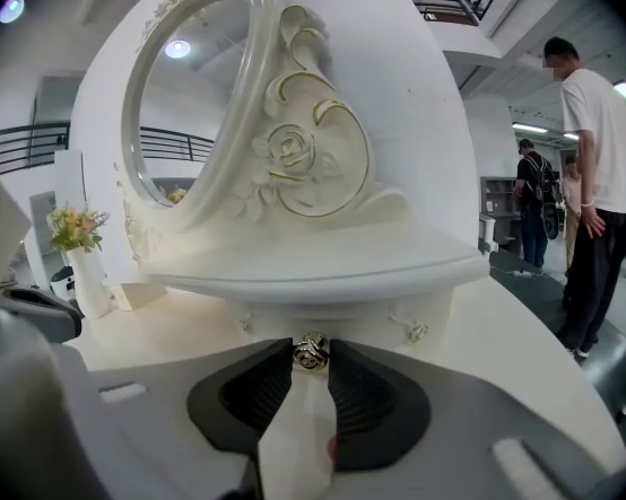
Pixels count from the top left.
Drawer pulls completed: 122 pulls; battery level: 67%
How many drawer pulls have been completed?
122 drawer pulls have been completed.
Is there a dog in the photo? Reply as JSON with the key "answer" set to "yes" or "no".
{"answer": "no"}
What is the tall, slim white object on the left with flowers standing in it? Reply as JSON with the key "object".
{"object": "vase"}
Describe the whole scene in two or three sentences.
A gripper with dark fingertips reaches toward an ornate metal knob on a cream-white piece of furniture with carved, gold-trimmed decoration and a mirror. Flowers stand on the left side. On the right, several people are standing in a large indoor space with bright ceiling lights.
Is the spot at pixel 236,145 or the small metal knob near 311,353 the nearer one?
the small metal knob near 311,353
